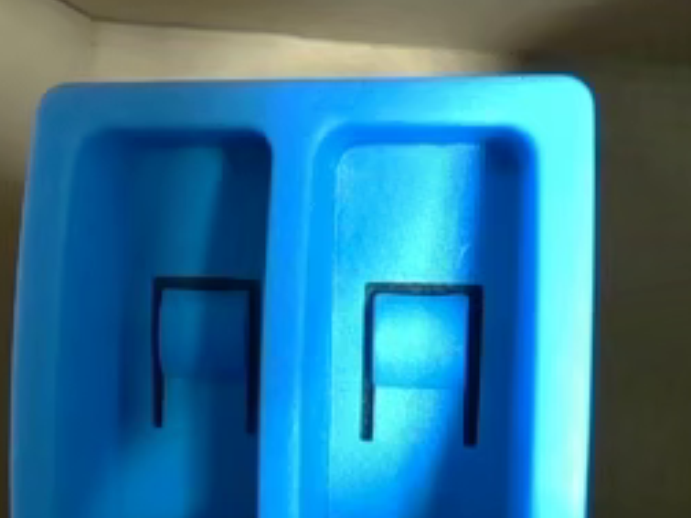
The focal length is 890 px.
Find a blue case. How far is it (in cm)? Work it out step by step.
Location: (305, 283)
Edges: (12, 446), (585, 446)
Size in the image = 585 - 12 = 573 px
Physical size ≈ 4.9 cm
Depth = focal length * physical size / size in the image = 890 * 4.9 / 573 = 7.6 cm
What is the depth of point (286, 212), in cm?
7.6
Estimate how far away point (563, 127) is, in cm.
7.4
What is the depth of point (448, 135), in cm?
7.8
